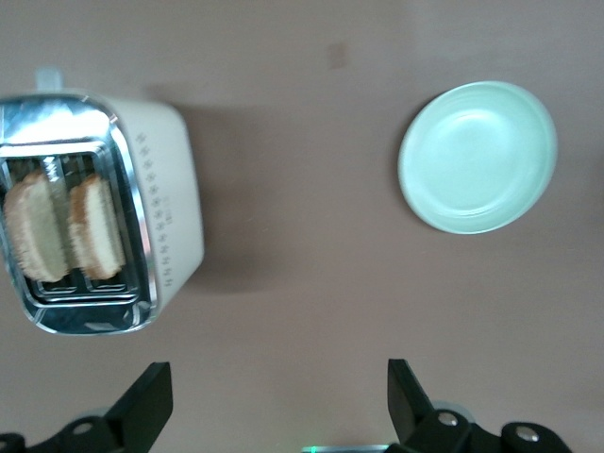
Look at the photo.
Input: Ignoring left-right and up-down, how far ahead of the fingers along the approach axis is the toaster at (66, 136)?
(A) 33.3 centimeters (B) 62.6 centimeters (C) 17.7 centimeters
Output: C
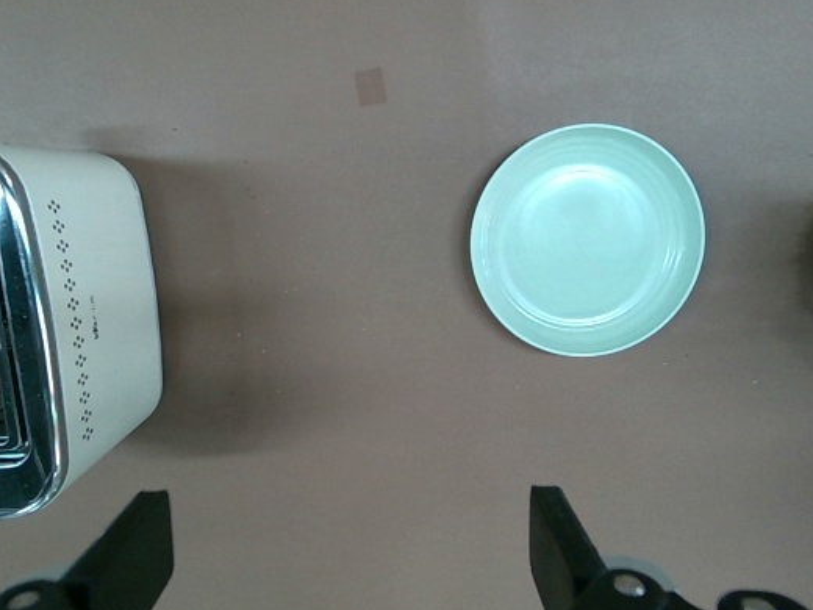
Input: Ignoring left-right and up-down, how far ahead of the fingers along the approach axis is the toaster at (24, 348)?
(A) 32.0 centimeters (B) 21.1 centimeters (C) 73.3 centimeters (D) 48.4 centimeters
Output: B
